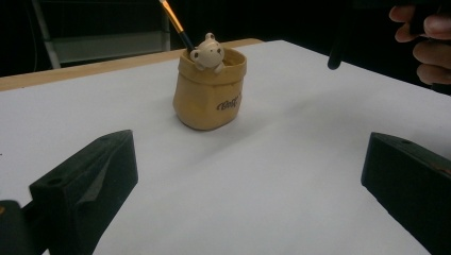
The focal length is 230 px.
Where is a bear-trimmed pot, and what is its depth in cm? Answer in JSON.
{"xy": [207, 96], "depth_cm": 24.6}
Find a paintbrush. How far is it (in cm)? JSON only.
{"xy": [186, 41], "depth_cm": 25.9}
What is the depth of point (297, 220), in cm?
18.9
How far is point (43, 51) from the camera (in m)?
1.376
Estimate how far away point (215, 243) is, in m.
0.165
